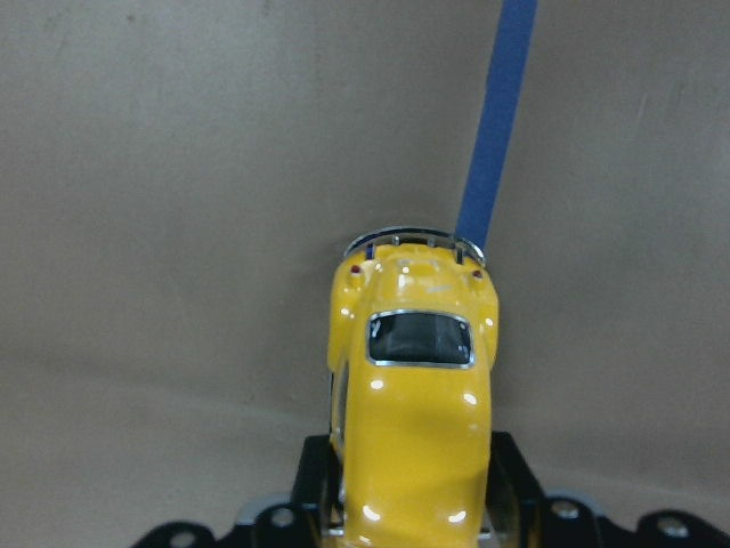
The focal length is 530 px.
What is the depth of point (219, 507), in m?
0.17
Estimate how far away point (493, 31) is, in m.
0.16
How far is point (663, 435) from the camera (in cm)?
17.4
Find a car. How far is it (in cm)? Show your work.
Position in the image: (414, 316)
Edge pixels: (331, 385), (489, 390)
Span in the image = √((489 − 331)² + (390 − 385)²) = 158 px
Physical span ≈ 4.3 cm
Depth = focal length × physical span ÷ span in the image = 530 × 4.3 ÷ 158 = 14.4 cm
